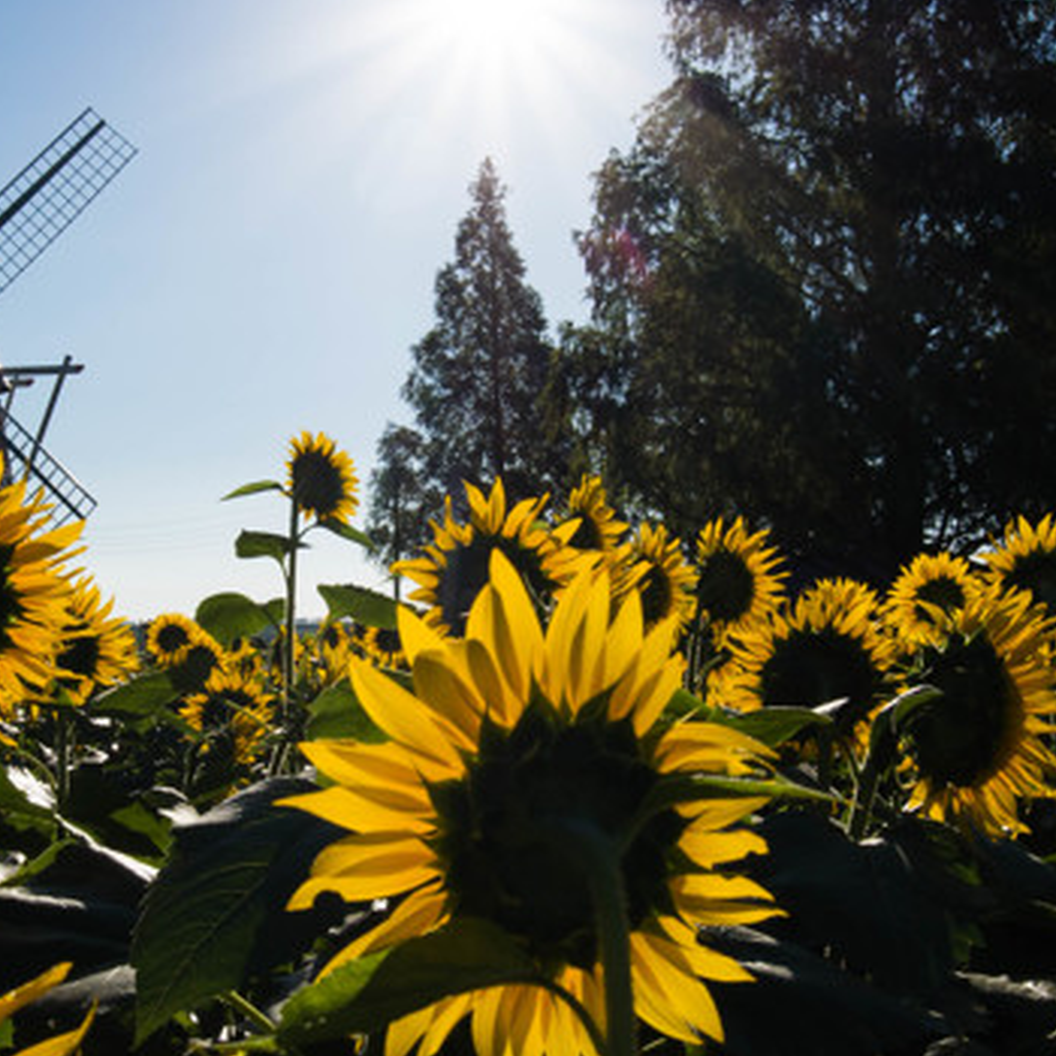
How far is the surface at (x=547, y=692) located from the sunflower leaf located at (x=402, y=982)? about 27.5cm
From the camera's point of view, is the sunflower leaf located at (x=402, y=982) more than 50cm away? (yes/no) yes
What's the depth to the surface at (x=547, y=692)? about 111.1cm
